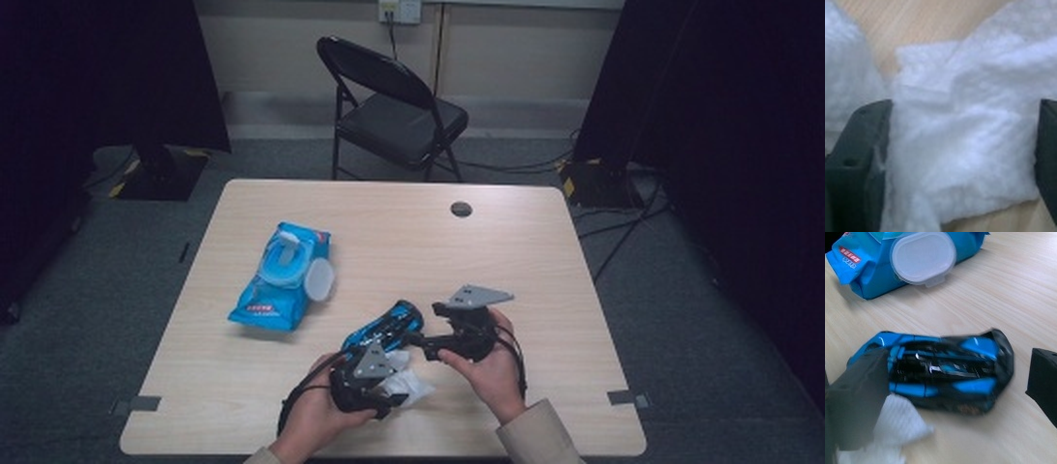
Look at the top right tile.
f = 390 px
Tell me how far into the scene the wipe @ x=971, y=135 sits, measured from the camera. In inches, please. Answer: 3.8in
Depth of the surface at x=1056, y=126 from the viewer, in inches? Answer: 3.3in
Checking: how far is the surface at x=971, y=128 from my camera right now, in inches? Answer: 3.9in
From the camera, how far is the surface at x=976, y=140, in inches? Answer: 3.8in
